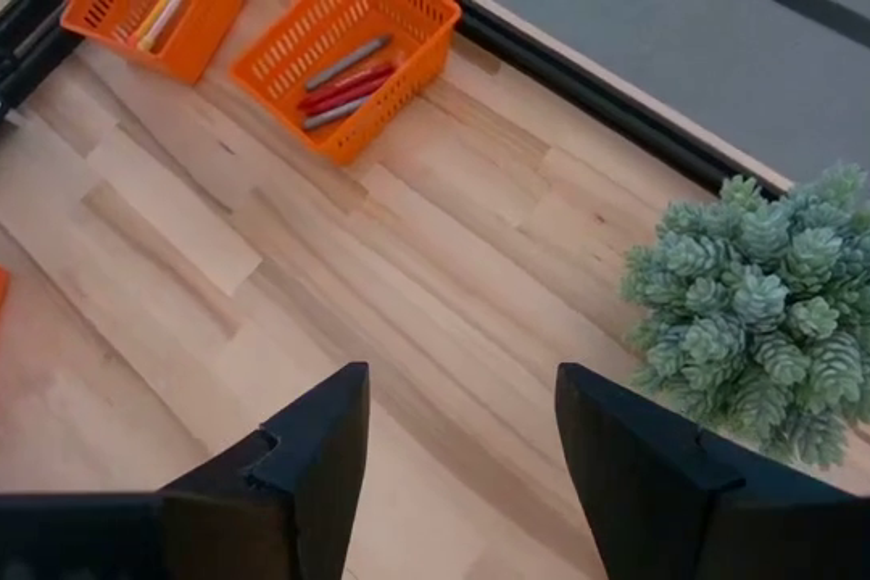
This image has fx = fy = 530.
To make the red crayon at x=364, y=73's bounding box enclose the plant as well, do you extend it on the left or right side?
Right.
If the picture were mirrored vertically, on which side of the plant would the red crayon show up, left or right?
Left.
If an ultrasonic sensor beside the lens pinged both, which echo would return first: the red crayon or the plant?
The plant.
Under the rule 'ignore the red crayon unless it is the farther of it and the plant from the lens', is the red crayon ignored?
No.
